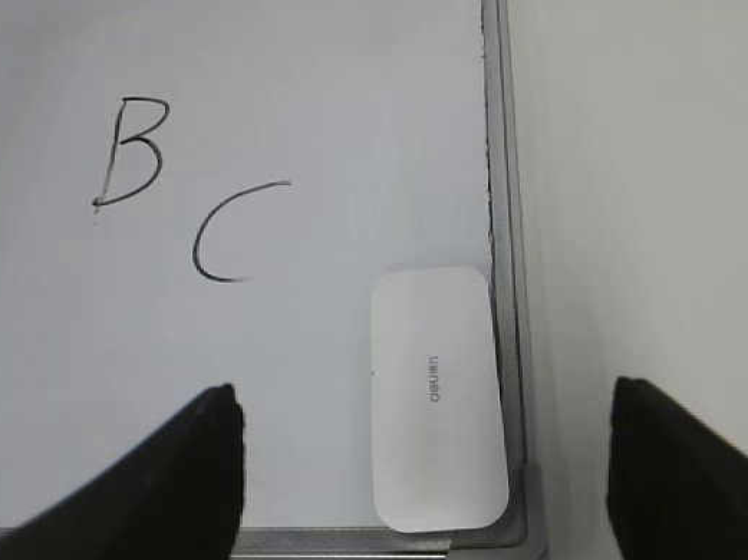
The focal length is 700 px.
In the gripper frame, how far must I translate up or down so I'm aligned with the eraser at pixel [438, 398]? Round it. down: 5 inches
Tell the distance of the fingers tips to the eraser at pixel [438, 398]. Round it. 9 inches
